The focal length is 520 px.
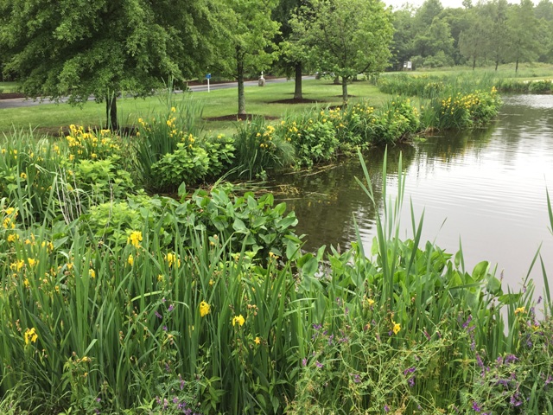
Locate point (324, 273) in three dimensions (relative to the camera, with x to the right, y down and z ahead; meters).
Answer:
(0.30, 0.42, 3.26)

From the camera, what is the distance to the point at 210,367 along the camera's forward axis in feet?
8.21

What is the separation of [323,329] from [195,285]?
0.65 meters

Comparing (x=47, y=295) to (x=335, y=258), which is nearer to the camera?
(x=47, y=295)

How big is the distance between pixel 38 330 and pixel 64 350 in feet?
0.50

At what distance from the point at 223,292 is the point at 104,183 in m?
3.90

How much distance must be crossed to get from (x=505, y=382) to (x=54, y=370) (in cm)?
201

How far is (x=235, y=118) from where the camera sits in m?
16.2

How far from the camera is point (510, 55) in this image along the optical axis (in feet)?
182

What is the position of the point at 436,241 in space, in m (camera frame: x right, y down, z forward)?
(1.87, 0.40, 6.05)

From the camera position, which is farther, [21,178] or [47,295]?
[21,178]

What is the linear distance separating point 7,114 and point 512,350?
61.5 feet

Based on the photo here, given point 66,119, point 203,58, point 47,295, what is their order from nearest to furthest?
point 47,295 → point 203,58 → point 66,119

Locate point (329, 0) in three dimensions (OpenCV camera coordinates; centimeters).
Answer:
(209, -812, 2033)

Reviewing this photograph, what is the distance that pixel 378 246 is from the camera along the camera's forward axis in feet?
11.9

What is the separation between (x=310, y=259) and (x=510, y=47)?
5973 centimetres

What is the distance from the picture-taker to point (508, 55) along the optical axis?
55.6 metres

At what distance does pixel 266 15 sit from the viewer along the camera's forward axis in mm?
17141

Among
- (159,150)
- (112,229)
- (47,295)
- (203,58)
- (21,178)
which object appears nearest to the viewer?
(47,295)

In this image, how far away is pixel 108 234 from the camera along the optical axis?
430 centimetres

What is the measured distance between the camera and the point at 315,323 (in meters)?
2.58

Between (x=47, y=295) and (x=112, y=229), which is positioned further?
(x=112, y=229)

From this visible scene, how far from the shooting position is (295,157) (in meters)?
9.92
